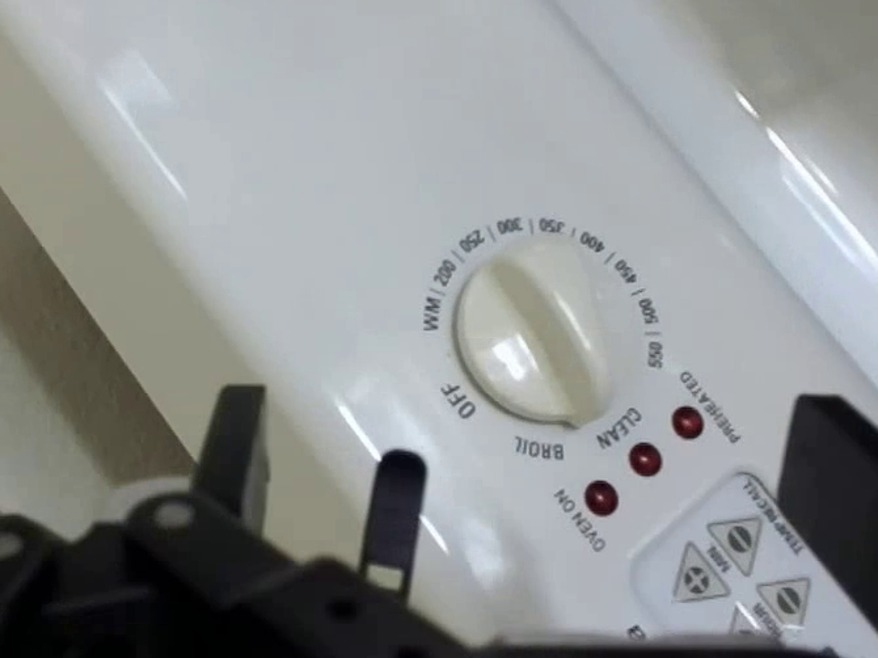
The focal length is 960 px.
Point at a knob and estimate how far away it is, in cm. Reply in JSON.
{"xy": [524, 328], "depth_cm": 26.1}
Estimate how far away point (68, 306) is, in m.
0.436
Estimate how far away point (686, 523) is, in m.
0.260
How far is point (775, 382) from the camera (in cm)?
27.6
